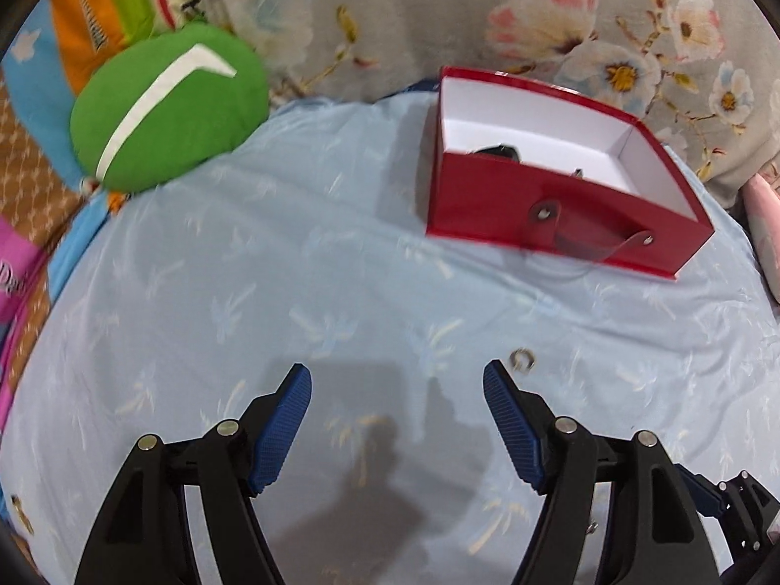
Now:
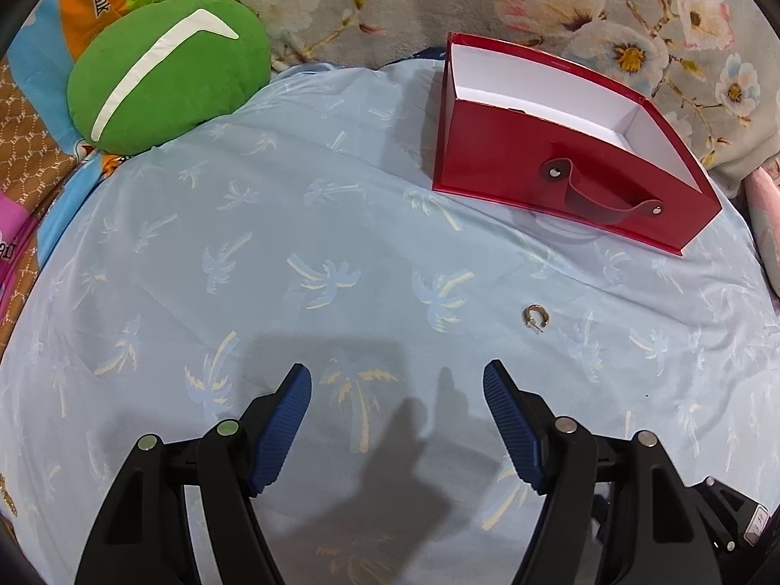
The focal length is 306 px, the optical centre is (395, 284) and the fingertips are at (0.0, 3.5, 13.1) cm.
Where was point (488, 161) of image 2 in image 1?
[478, 206]
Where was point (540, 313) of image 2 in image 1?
[527, 356]
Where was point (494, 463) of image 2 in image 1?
[478, 495]
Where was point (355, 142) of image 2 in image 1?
[352, 185]
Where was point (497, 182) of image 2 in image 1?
[488, 224]
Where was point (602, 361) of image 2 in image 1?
[587, 398]
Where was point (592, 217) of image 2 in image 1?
[581, 253]
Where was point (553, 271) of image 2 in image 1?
[541, 313]
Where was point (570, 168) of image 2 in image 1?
[558, 209]
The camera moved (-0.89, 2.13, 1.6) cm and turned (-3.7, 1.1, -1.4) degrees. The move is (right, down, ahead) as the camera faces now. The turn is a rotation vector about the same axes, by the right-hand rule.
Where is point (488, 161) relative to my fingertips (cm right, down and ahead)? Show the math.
Match in image 1: (478, 206)
Lens distortion: too large to triangulate
Depth ≈ 22.8 cm
Right of the camera ≈ 7.7 cm
Down from the camera ≈ -10.1 cm
Offset = (right, down, depth) - fingertips = (7.7, -10.1, 22.8) - (0.0, 3.5, 13.1) = (7.7, -13.6, 9.7) cm
Would closing now pinch that exact spot? no
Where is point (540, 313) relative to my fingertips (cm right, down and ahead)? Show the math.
Match in image 1: (527, 356)
Lens distortion: too large to triangulate
Depth ≈ 19.1 cm
Right of the camera ≈ 9.9 cm
Down from the camera ≈ 2.0 cm
Offset = (right, down, depth) - fingertips = (9.9, 2.0, 19.1) - (0.0, 3.5, 13.1) = (9.9, -1.5, 6.0) cm
Would closing now pinch that exact spot? no
